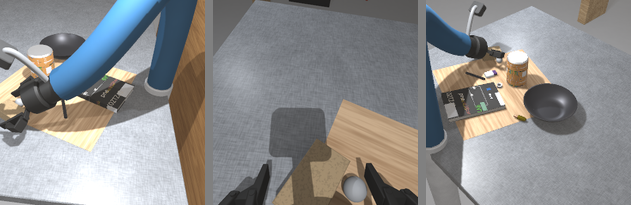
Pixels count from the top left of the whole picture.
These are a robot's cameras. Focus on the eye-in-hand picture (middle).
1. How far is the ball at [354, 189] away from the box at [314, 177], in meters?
0.045 meters.
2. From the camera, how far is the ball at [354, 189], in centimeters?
15.8 centimeters.
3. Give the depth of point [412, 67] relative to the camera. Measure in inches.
13.3 inches.
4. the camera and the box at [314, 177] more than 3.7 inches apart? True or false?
True.
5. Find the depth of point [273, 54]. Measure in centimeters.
30.2 centimeters.
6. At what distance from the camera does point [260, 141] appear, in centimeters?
19.7 centimeters.
